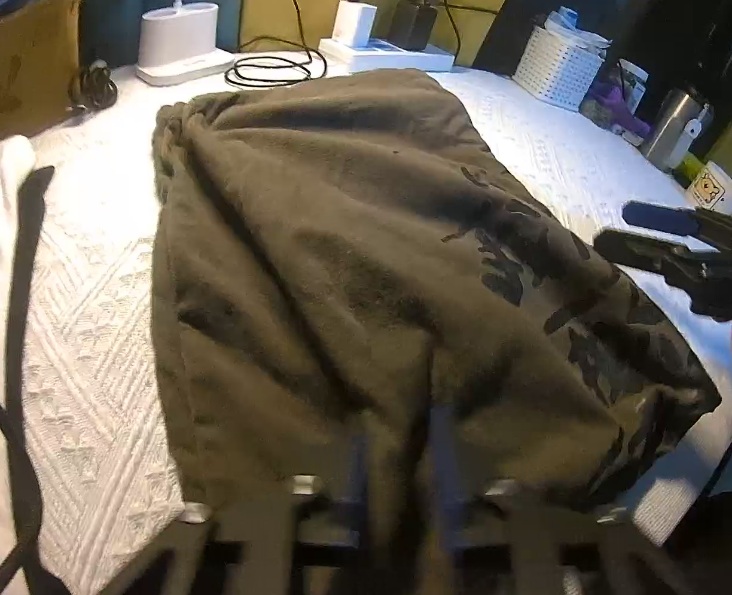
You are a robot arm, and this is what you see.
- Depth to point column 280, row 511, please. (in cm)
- 7.1 cm from the camera.
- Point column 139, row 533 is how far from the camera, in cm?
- Somewhere near 9.1 cm.
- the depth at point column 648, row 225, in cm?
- 20.1 cm.
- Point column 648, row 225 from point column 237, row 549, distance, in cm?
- roughly 28.7 cm
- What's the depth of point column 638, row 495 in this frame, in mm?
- That's 129 mm.
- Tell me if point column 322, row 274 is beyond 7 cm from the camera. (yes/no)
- Yes
